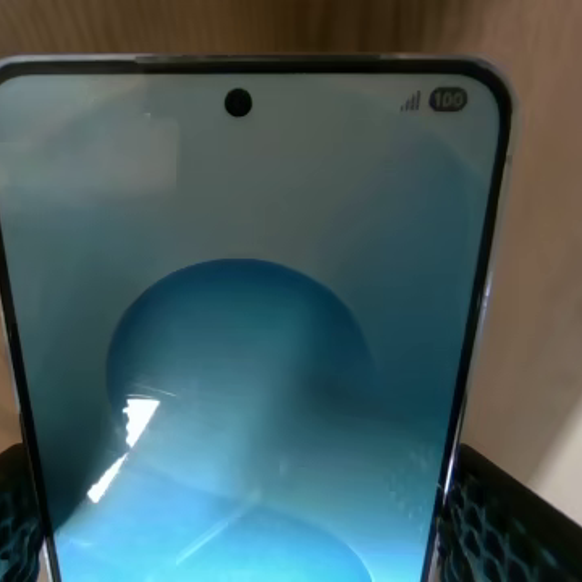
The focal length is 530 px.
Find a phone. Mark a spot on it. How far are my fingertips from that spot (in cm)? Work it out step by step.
Where the fingertips would meet: at (226, 477), depth ~ 9.5 cm
Phone: at (240, 202), depth ~ 7.4 cm
Forward = object depth - fingertip depth = 7.4 - 9.5 = -2.1 cm
Right of the fingertips ~ 0.2 cm
Down from the fingertips ~ -4.6 cm
Total distance = sqrt(forward**2 + right**2 + down**2) = sqrt((-2.1)**2 + 0.2**2 + (-4.6)**2) = 5.1 cm
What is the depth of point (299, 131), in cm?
7.0
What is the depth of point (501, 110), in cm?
6.7
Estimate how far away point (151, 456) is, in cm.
8.8
